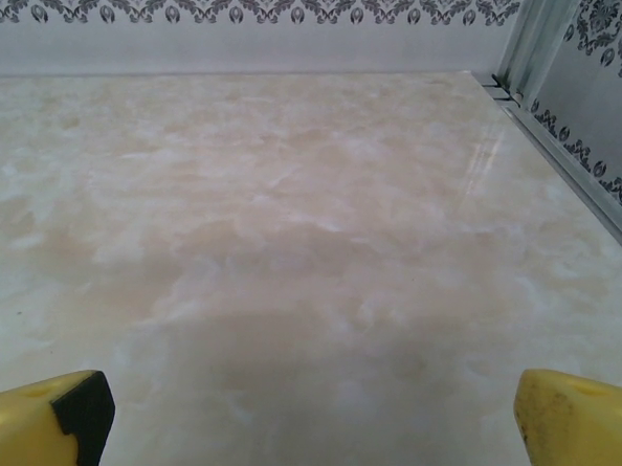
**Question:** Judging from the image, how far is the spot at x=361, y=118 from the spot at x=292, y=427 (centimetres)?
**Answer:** Just about 25.8 cm.

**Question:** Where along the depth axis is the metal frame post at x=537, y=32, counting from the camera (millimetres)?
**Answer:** Close to 422 mm.

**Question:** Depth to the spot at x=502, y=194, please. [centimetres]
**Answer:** Depth: 28.5 cm.

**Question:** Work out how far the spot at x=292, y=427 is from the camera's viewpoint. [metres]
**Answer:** Looks like 0.169 m.

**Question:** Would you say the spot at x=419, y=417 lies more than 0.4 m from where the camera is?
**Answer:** no

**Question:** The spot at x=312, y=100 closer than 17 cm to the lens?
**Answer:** no

